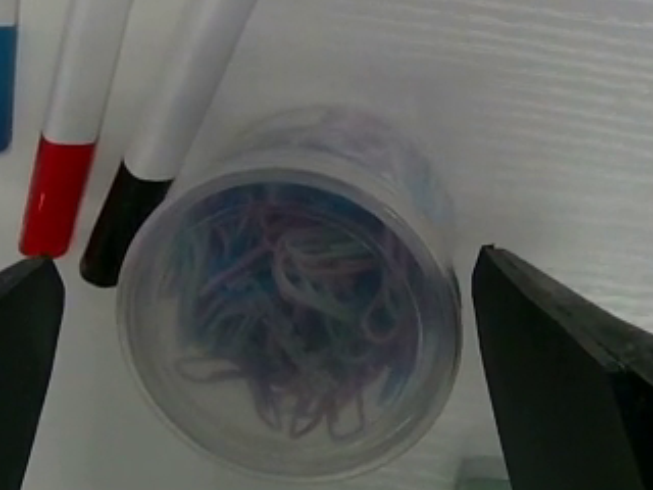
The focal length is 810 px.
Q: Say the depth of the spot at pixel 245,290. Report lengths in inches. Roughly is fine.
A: 6 in
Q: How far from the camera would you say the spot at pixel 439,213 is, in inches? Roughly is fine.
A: 7 in
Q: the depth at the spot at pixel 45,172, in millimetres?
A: 183 mm
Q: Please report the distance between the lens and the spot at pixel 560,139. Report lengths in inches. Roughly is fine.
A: 7 in
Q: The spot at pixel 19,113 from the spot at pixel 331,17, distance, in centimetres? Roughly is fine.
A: 8 cm
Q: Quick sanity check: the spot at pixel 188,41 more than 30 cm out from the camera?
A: No
